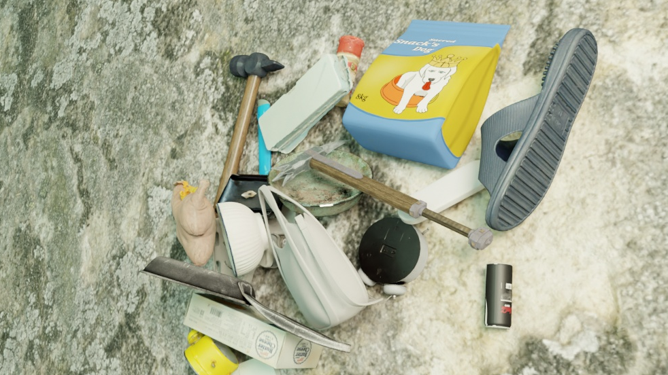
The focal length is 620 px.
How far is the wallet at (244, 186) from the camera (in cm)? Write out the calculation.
Edges: (218, 202), (283, 205)
Physical size: about 11.0 cm
Apparent size = sqrt((283 - 218)^2 + (205 - 202)^2) = 65 px
Depth = focal length * physical size / apparent size = 620 * 11.0 / 65 = 104.9 cm
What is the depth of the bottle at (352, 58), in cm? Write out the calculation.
Edges: (352, 35), (338, 106)
Physical size: about 11.7 cm
Apparent size = sqrt((352 - 338)^2 + (106 - 35)^2) = 72 px
Depth = focal length * physical size / apparent size = 620 * 11.7 / 72 = 100.8 cm
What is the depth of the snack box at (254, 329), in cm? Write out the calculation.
Edges: (189, 302), (316, 366)
Physical size: about 22.5 cm
Apparent size = sqrt((316 - 189)^2 + (366 - 302)^2) = 142 px
Depth = focal length * physical size / apparent size = 620 * 22.5 / 142 = 98.2 cm
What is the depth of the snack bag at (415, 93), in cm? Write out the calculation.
Edges: (442, 22), (399, 158)
Physical size: about 20.0 cm
Apparent size = sqrt((442 - 399)^2 + (158 - 22)^2) = 143 px
Depth = focal length * physical size / apparent size = 620 * 20.0 / 143 = 86.7 cm
